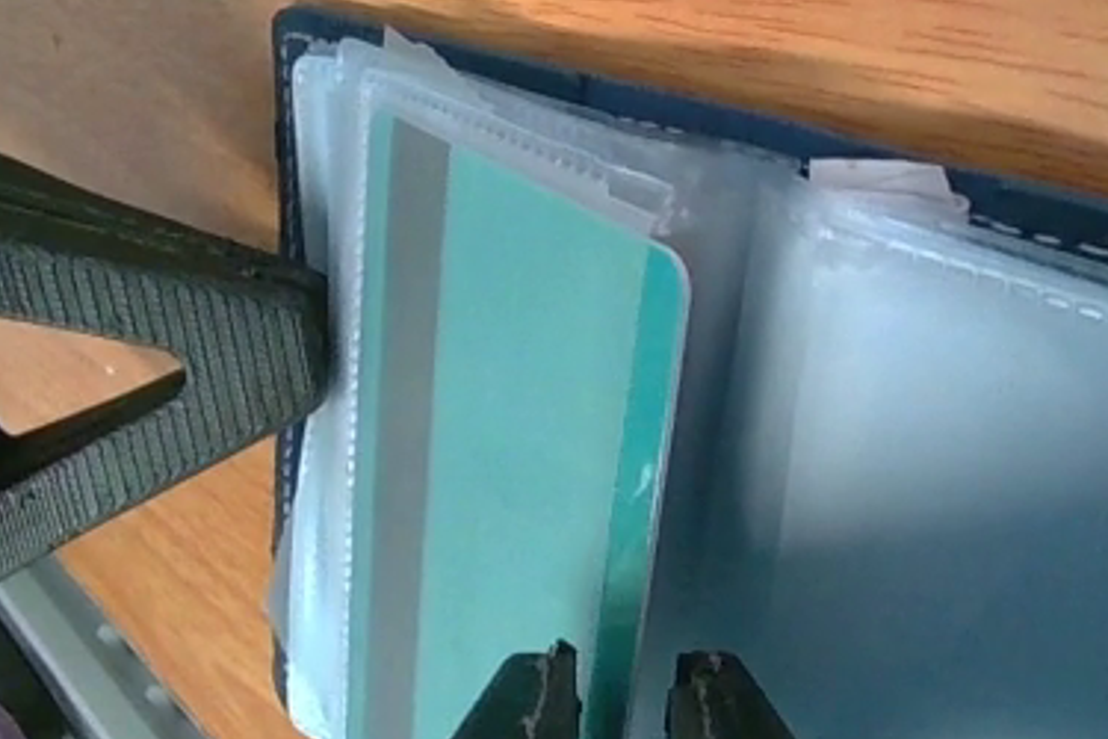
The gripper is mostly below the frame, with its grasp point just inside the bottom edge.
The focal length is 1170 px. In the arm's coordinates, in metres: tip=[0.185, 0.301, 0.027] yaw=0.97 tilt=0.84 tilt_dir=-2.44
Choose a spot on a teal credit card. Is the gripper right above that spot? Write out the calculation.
Teal credit card: pixel (521, 311)
Where the gripper would land: (670, 688)
Error right in the picture ≈ -0.024 m
Error up in the picture ≈ 0.028 m
Picture right, in the arm's axes = (cos(yaw), sin(yaw)) = (cos(0.97), sin(0.97)) = (0.565, 0.825)
Picture up, in the arm's axes = (-sin(yaw), cos(yaw)) = (-0.825, 0.565)
Move = error right × picture right + error up × picture up = -0.024 × (0.565, 0.825) + 0.028 × (-0.825, 0.565) = (-0.037, -0.004) m
Goal = tip + move = (0.185, 0.301) + (-0.037, -0.004) = (0.148, 0.297) m
Distance to move = √((-0.037)² + (-0.004)²) = 0.037 m
Lined up (within 0.02 m)? 0.037 ≥ 0.02, so no
